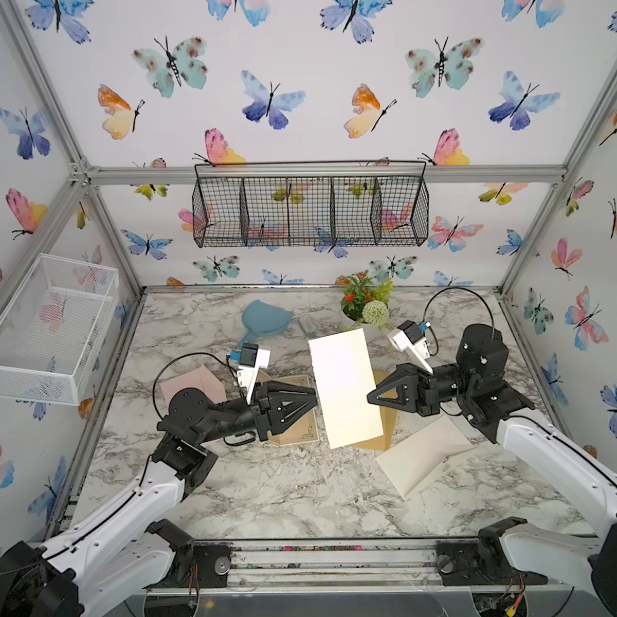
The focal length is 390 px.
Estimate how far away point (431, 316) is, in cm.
116.9
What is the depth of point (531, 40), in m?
0.758
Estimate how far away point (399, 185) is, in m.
0.954
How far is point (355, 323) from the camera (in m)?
0.978
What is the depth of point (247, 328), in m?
1.133
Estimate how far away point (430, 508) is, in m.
0.827
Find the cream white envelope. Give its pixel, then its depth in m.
(406, 464), 0.882 m
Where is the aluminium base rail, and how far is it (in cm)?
(271, 566), 76.5 cm
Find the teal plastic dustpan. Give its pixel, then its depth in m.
(260, 317), 1.166 m
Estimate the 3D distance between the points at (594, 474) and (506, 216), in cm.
78.6
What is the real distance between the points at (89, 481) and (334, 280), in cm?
86.2
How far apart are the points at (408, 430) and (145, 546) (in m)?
0.605
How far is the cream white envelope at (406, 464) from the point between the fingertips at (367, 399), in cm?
33.2
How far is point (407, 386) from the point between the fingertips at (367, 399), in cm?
6.8
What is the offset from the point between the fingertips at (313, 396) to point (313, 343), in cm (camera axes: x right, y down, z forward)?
0.0, -8.7, 0.0
